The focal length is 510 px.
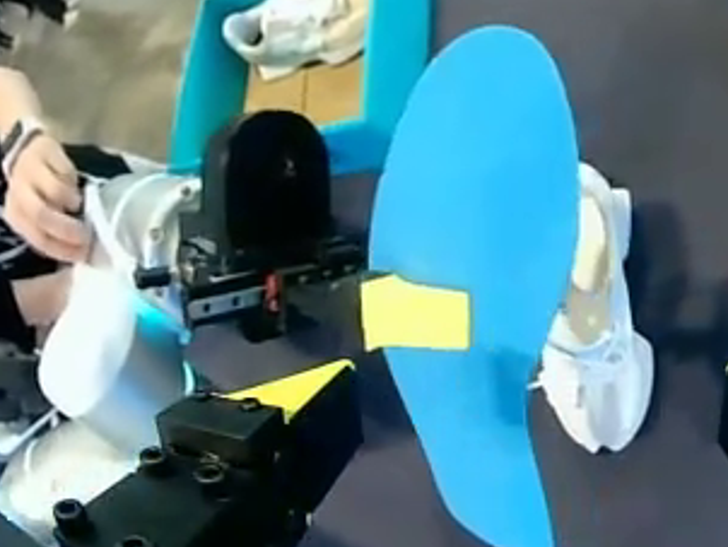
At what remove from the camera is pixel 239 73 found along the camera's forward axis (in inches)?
32.29

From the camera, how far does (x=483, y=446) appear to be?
0.674 feet

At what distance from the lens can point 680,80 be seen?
0.446m

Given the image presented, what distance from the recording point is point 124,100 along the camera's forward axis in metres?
2.791

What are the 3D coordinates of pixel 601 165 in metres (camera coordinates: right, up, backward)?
(0.256, 0.117, -0.498)

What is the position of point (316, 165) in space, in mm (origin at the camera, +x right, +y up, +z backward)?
(-25, 53, -256)

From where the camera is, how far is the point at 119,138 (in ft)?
9.018

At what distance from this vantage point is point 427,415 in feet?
0.721

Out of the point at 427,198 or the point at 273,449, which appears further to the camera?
the point at 427,198

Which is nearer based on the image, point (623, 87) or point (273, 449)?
point (273, 449)

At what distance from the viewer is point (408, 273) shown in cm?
20.3

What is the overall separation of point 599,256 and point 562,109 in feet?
1.025

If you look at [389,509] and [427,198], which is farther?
[389,509]

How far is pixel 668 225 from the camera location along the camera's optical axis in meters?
0.454

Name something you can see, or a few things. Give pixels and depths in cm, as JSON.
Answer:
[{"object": "insole", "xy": [473, 246], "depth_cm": 18.3}]

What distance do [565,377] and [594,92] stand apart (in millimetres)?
323

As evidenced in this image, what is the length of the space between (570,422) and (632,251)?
0.192 metres

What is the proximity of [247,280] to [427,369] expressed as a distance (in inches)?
3.46
